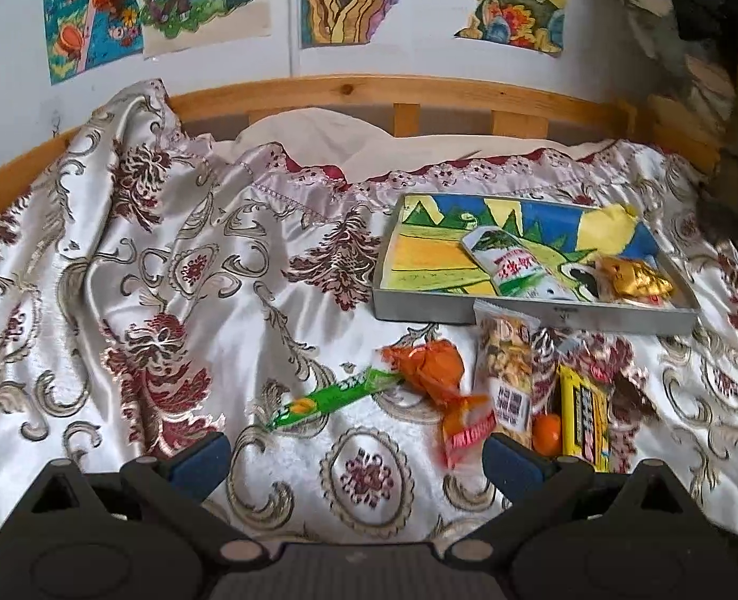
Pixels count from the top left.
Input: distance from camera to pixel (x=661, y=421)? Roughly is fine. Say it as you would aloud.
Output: Eleven inches
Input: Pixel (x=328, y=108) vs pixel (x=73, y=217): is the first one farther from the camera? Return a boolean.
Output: True
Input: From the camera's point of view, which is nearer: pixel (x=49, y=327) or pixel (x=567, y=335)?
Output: Pixel (x=49, y=327)
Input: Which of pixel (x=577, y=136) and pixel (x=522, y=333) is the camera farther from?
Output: Pixel (x=577, y=136)
